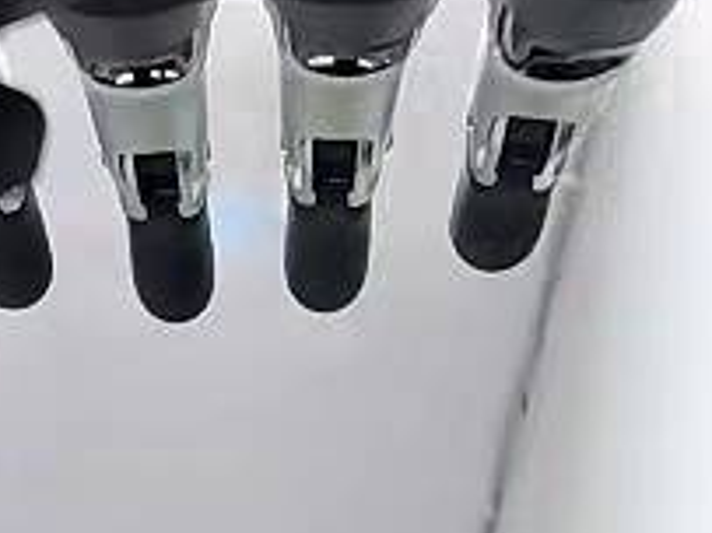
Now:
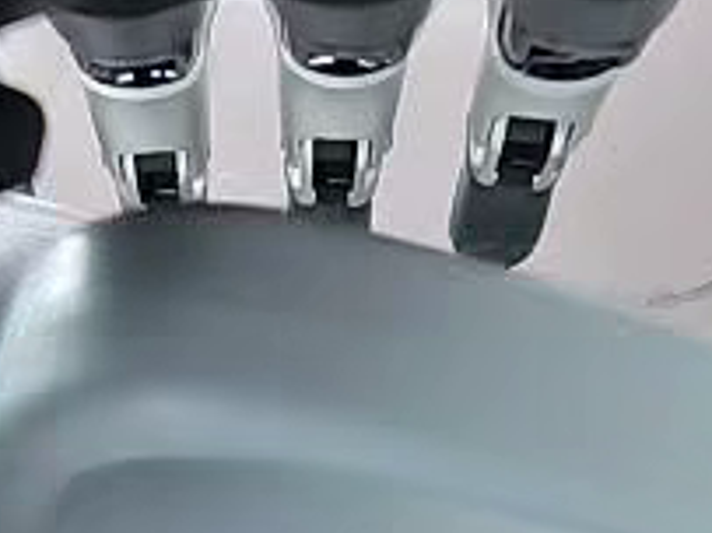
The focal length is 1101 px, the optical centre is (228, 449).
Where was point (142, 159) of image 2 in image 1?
on the gripper
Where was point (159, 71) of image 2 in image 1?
on the gripper
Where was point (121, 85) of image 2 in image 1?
on the gripper
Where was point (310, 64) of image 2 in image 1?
on the gripper
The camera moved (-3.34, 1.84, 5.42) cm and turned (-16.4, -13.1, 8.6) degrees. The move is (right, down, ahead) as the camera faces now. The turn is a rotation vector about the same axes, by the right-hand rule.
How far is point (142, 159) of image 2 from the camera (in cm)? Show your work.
In image 1: it moves with the camera, so can't triangulate
Estimated depth ≈ 15.6 cm
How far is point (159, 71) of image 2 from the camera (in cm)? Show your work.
In image 1: it moves with the camera, so can't triangulate
Estimated depth ≈ 13.2 cm
